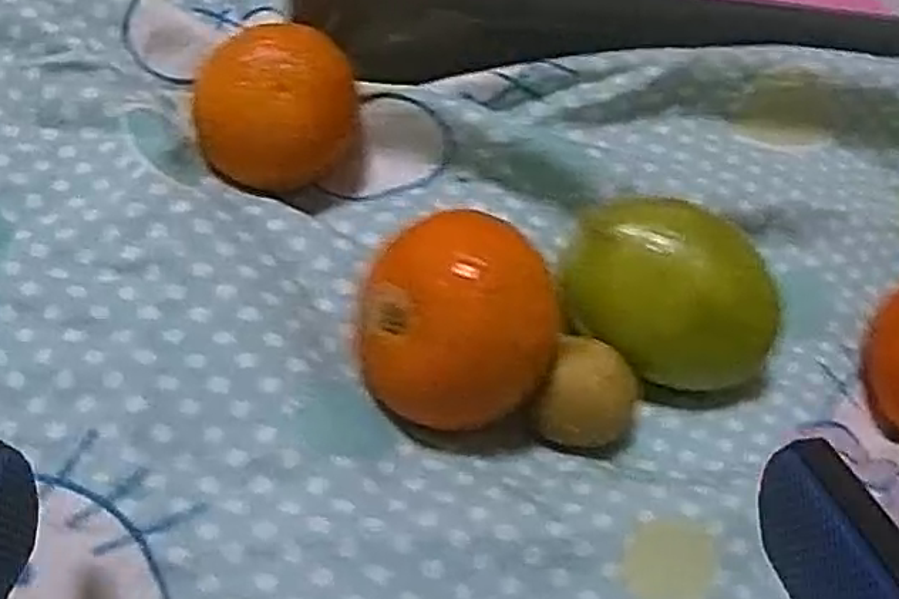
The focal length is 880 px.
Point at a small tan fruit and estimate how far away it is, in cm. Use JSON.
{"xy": [586, 391], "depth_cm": 16.4}
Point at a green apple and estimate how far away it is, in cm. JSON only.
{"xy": [672, 290], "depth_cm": 17.0}
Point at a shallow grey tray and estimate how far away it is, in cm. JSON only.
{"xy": [598, 17], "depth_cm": 21.4}
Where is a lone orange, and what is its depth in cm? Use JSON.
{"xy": [275, 105], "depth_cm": 18.4}
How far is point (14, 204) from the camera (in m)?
0.165
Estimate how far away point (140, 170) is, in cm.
17.2
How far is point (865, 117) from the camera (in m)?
0.228
